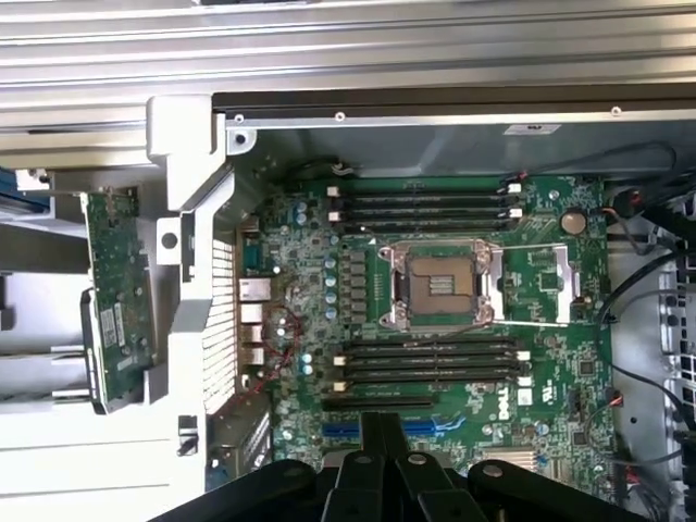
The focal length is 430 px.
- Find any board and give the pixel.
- (544, 360)
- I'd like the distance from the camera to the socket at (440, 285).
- 35.8 centimetres.
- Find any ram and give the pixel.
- (426, 214)
